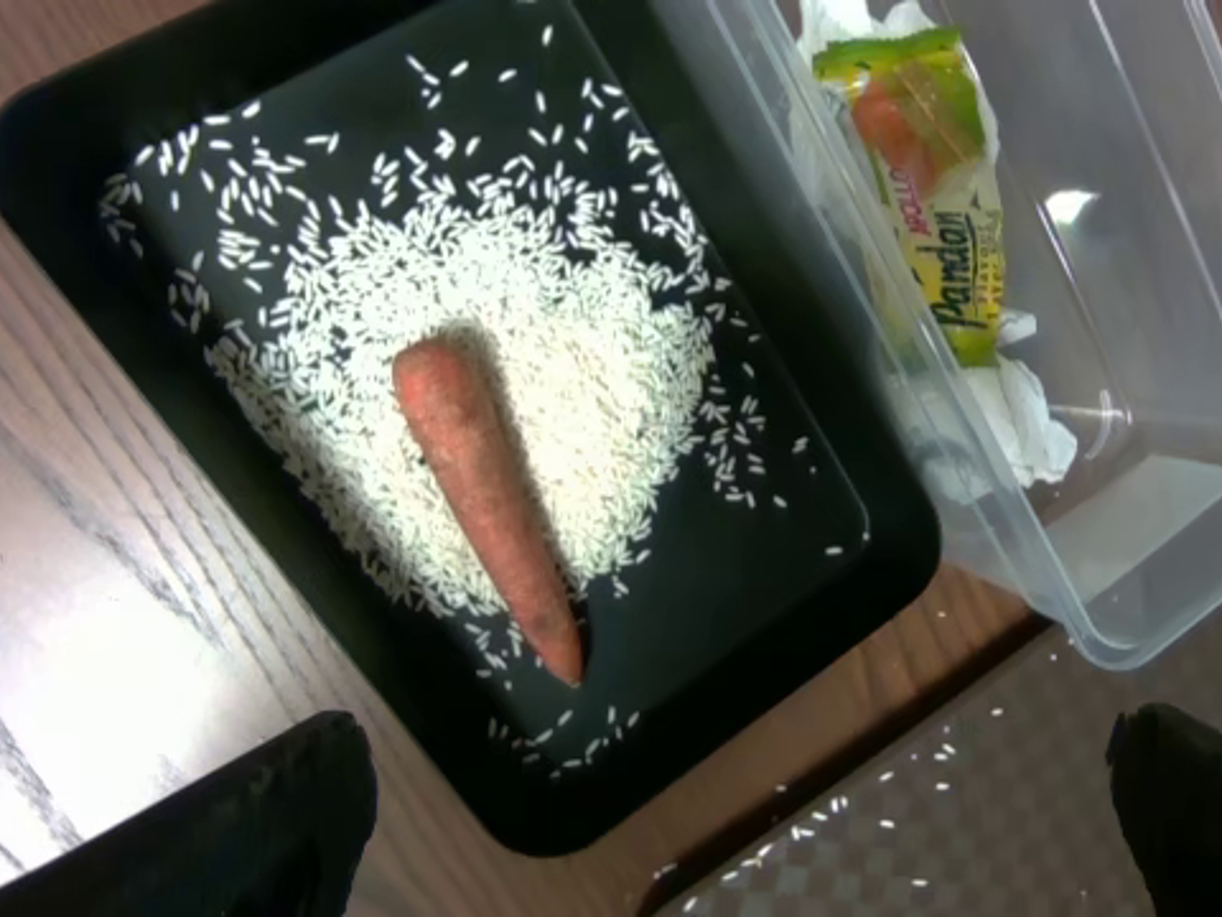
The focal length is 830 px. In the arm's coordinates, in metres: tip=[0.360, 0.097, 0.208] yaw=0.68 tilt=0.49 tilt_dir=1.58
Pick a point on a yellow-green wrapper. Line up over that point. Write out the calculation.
Yellow-green wrapper: at (950, 207)
Where the gripper would land: (546, 508)
Offset right in the picture ≈ 0.135 m
Offset up in the picture ≈ 0.108 m
Picture right, in the arm's axes = (cos(yaw), sin(yaw)) = (cos(0.68), sin(0.68)) = (0.778, 0.629)
Picture up, in the arm's axes = (-sin(yaw), cos(yaw)) = (-0.629, 0.778)
Move = offset right × picture right + offset up × picture up = 0.135 × (0.778, 0.629) + 0.108 × (-0.629, 0.778) = (0.037, 0.169) m
Goal = tip + move = (0.360, 0.097) + (0.037, 0.169) = (0.397, 0.266) m
Length of the move = √(0.037² + 0.169²) = 0.173 m
Lined up to begin with (within 0.02 m)? 0.173 ≥ 0.02, so no
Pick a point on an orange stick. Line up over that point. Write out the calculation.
Orange stick: at (490, 497)
Where the gripper would land: (546, 508)
Offset right in the picture ≈ -0.020 m
Offset up in the picture ≈ 0.007 m
Picture right, in the arm's axes = (cos(yaw), sin(yaw)) = (cos(0.68), sin(0.68)) = (0.778, 0.629)
Picture up, in the arm's axes = (-sin(yaw), cos(yaw)) = (-0.629, 0.778)
Move = offset right × picture right + offset up × picture up = -0.020 × (0.778, 0.629) + 0.007 × (-0.629, 0.778) = (-0.020, -0.007) m
Goal = tip + move = (0.360, 0.097) + (-0.020, -0.007) = (0.340, 0.090) m
Length of the move = √((-0.020)² + (-0.007)²) = 0.021 m
Lined up to begin with (within 0.02 m)? 0.021 ≥ 0.02, so no
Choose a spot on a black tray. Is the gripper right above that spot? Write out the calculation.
Black tray: at (70, 154)
Where the gripper would land: (546, 508)
Offset right in the picture ≈ -0.137 m
Offset up in the picture ≈ 0.109 m
Picture right, in the arm's axes = (cos(yaw), sin(yaw)) = (cos(0.68), sin(0.68)) = (0.778, 0.629)
Picture up, in the arm's axes = (-sin(yaw), cos(yaw)) = (-0.629, 0.778)
Move = offset right × picture right + offset up × picture up = -0.137 × (0.778, 0.629) + 0.109 × (-0.629, 0.778) = (-0.175, -0.001) m
Goal = tip + move = (0.360, 0.097) + (-0.175, -0.001) = (0.185, 0.096) m
Length of the move = √((-0.175)² + (-0.001)²) = 0.175 m
Lined up (within 0.02 m)? 0.175 ≥ 0.02, so no
